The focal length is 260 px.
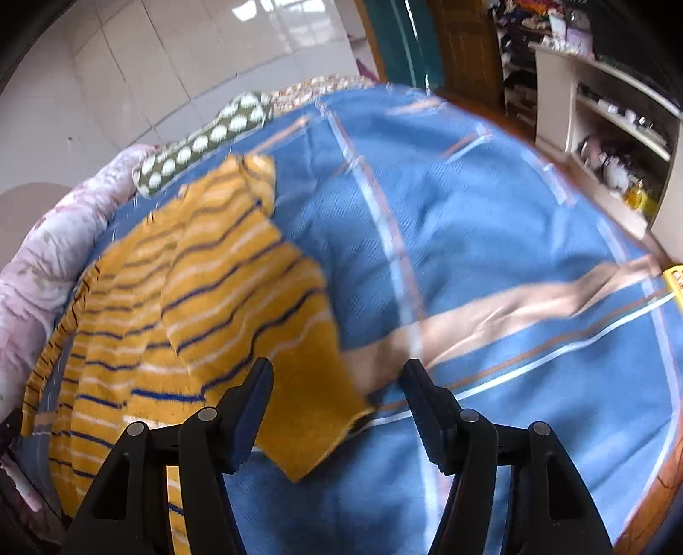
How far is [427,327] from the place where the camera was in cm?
13.3

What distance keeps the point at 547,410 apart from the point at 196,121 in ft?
7.775

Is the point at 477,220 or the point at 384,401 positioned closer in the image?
the point at 384,401

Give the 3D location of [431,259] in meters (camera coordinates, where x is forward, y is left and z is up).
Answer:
(0.159, -0.060, 0.022)

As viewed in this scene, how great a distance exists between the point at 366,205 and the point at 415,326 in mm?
112

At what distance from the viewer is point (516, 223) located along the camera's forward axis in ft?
0.479

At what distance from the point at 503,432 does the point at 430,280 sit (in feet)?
0.331

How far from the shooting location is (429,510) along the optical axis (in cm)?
7.9

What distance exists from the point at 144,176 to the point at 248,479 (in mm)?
711

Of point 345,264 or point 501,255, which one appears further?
point 345,264

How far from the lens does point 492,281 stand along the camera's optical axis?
13.4 cm

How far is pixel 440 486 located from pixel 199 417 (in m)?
0.101

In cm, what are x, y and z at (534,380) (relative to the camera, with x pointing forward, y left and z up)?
(9.5, -9.5, -4.2)

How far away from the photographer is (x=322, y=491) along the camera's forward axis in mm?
99

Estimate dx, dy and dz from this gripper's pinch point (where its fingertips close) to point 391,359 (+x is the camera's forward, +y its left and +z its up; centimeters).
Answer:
(0.1, -2.7, 0.3)

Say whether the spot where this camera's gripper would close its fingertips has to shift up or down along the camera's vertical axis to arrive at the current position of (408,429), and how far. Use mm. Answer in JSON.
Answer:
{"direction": "down", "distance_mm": 26}

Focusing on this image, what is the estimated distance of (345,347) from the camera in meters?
0.142

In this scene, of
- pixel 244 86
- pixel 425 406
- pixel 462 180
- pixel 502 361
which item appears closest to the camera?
pixel 425 406

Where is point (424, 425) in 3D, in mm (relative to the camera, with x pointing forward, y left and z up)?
(79, -30, -46)

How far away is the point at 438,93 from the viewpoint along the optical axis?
2.057 metres

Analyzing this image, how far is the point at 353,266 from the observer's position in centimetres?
17.5

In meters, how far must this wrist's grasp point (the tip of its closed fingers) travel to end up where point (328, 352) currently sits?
0.010

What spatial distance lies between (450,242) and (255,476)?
7.30 inches

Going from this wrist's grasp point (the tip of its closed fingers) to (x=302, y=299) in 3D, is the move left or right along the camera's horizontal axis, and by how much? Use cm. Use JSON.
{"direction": "left", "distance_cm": 2.2}

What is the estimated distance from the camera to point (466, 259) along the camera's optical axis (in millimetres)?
149

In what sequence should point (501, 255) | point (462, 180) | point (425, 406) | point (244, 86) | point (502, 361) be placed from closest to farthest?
point (425, 406)
point (502, 361)
point (501, 255)
point (462, 180)
point (244, 86)
